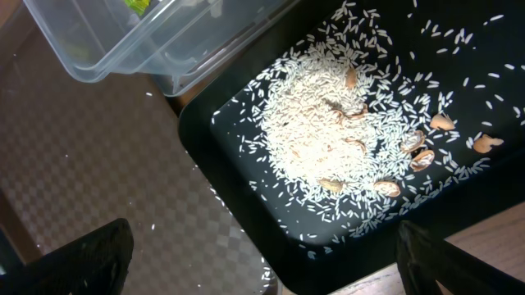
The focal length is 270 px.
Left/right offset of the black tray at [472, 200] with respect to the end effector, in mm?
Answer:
right: 150
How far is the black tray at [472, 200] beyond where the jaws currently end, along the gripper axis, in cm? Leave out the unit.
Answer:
8.3
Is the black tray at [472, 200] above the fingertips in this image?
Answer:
yes
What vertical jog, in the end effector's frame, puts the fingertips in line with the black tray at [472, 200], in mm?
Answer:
down: 41
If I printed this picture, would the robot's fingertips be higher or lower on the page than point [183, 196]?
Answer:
lower
